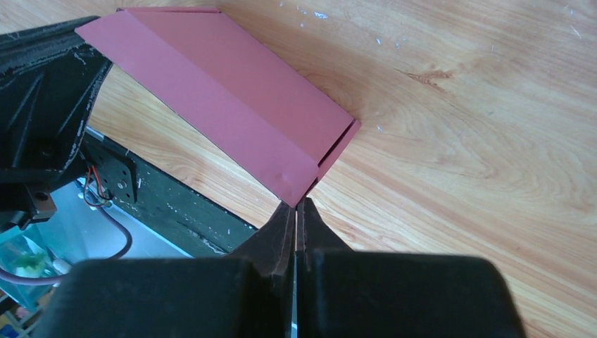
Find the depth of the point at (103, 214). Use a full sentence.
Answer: The estimated depth of the point at (103, 214) from the camera is 451 mm.
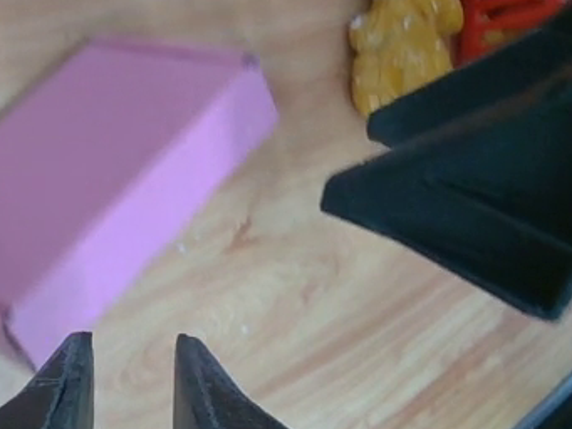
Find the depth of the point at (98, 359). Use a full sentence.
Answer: The estimated depth of the point at (98, 359) from the camera is 290 mm.
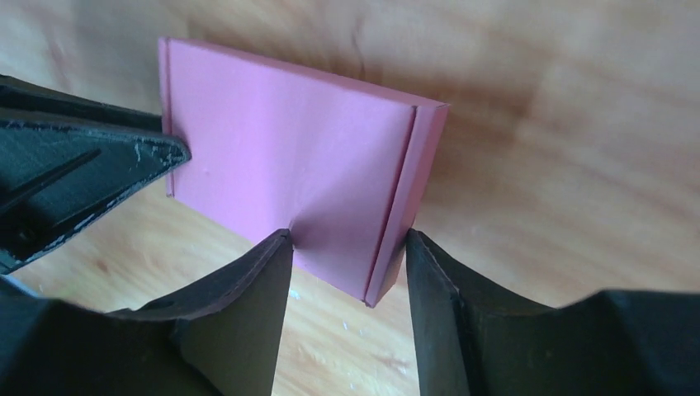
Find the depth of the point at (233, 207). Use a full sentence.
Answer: The estimated depth of the point at (233, 207) from the camera is 161 mm.
